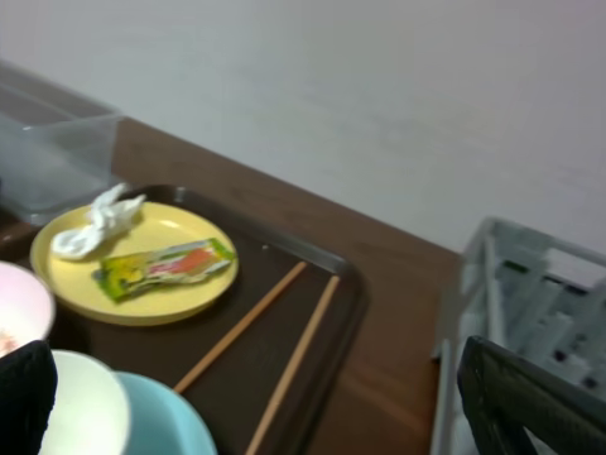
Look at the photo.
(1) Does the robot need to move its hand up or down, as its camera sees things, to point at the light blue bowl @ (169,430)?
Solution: down
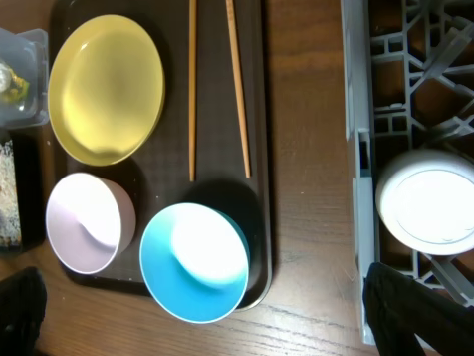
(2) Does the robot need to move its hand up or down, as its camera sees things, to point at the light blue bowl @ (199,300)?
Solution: down
